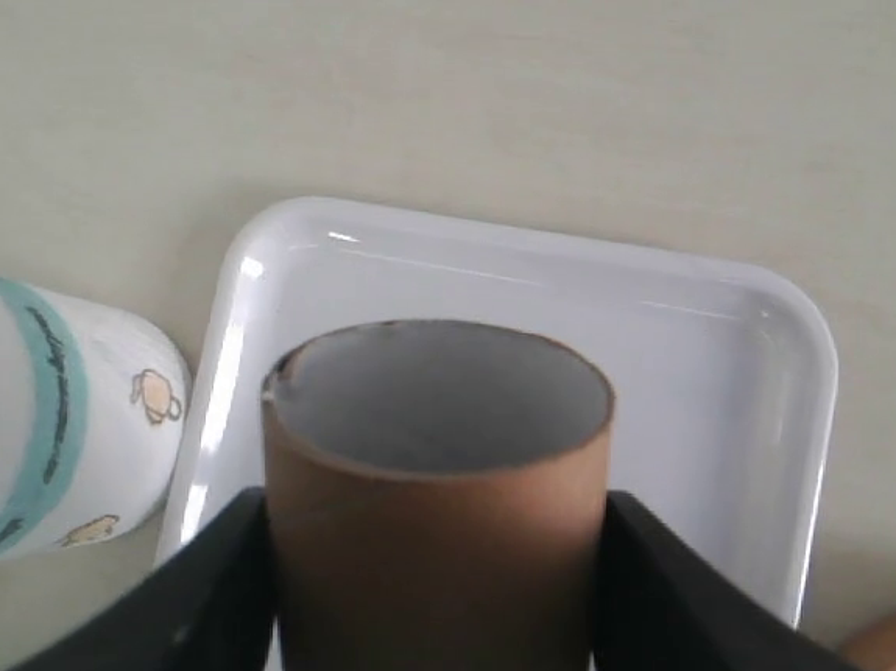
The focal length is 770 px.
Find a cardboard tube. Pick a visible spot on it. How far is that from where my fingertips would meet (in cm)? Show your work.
Where the fingertips would meet: at (436, 545), depth ≈ 12.0 cm
Cardboard tube: at (433, 611), depth ≈ 8.5 cm
Forward = object depth - fingertip depth = 8.5 - 12.0 = -3.5 cm
Right of the fingertips ≈ 0.0 cm
Down from the fingertips ≈ -0.2 cm
Straight-line distance = √(forward² + right² + down²) = √((-3.5)² + 0.0² + (-0.2)²) = 3.5 cm
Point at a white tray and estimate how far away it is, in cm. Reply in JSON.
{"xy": [717, 357], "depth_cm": 23.5}
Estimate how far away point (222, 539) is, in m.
0.096
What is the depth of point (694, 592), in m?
0.084
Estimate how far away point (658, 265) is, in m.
0.240
